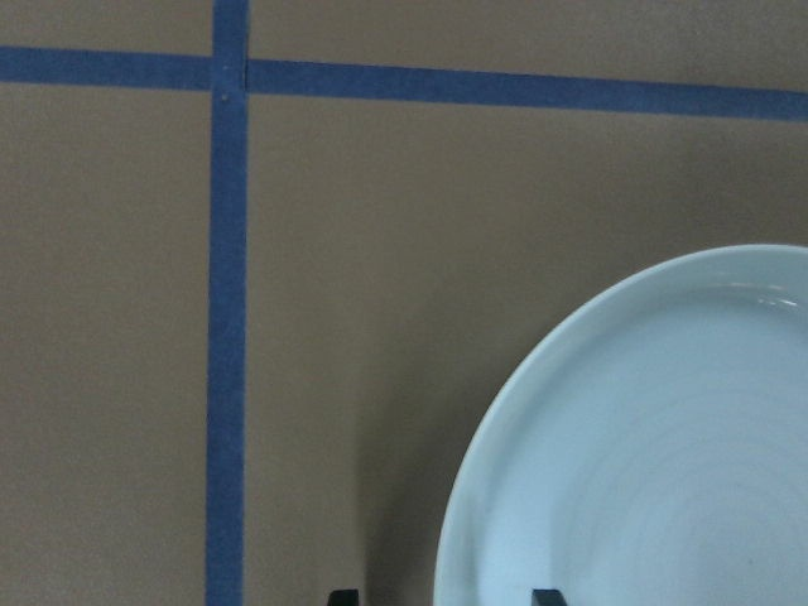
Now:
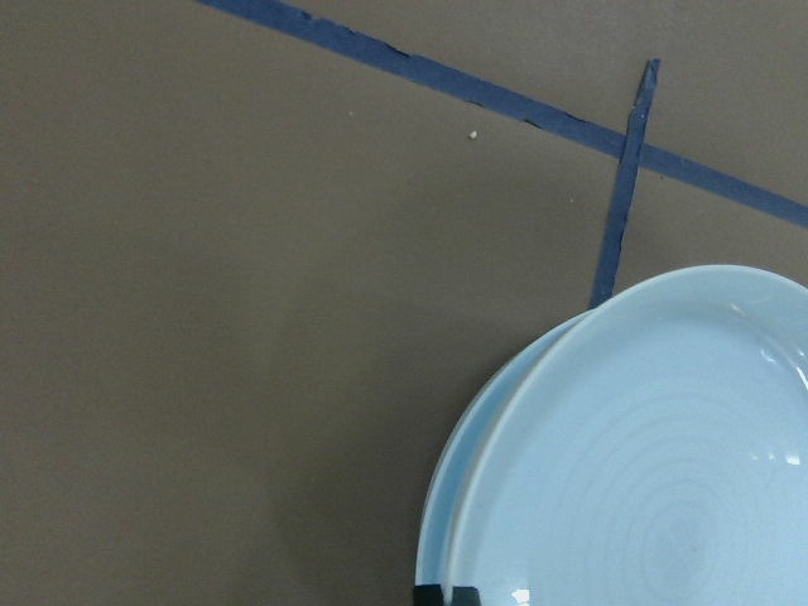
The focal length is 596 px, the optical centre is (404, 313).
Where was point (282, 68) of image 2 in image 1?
out of view
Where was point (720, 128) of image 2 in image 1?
out of view
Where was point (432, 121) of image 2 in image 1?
out of view
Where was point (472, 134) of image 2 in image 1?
out of view
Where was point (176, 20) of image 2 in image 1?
out of view
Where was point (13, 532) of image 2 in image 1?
out of view
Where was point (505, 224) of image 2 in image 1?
out of view
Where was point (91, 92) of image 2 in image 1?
out of view
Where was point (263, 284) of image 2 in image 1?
out of view
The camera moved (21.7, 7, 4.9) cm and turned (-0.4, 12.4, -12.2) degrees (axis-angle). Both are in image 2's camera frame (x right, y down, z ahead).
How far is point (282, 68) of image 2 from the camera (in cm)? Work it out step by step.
Same point in image 1: out of view, so can't triangulate
Depth by eye ≈ 21.3 cm
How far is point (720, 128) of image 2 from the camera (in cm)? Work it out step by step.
Same point in image 1: out of view, so can't triangulate
Depth by eye ≈ 27.7 cm
